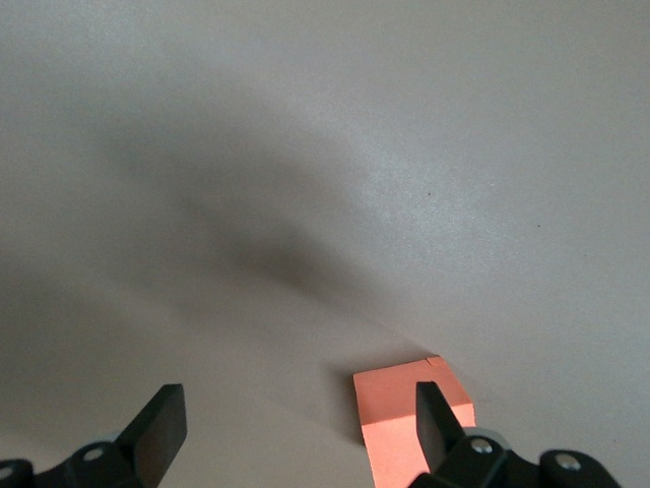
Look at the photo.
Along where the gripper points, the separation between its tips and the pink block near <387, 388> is 2.9 in.
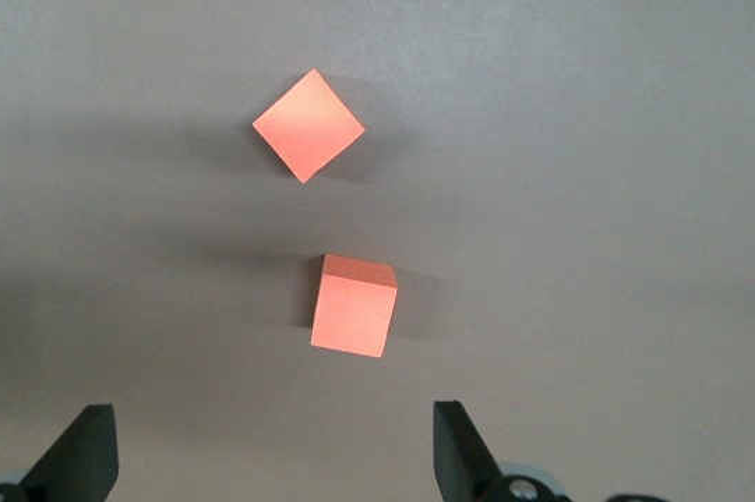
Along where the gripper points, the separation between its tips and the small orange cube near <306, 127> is 9.7 in.
